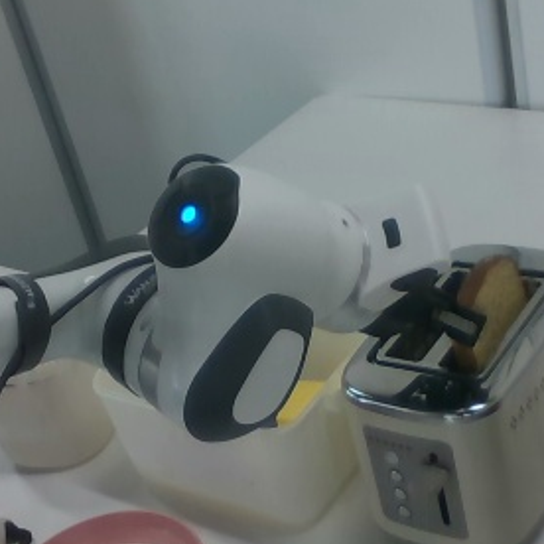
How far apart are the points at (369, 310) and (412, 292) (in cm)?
5.5
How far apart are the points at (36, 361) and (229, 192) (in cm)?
18.3
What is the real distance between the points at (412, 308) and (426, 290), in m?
0.019
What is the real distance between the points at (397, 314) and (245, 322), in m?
0.164
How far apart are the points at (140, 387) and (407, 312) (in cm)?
21.3
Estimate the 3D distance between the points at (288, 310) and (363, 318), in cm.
9.3
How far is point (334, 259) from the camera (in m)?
0.792
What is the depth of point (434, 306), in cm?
90.6
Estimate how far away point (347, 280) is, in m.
0.807
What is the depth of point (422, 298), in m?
0.892
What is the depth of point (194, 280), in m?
0.733
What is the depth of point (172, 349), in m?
0.763
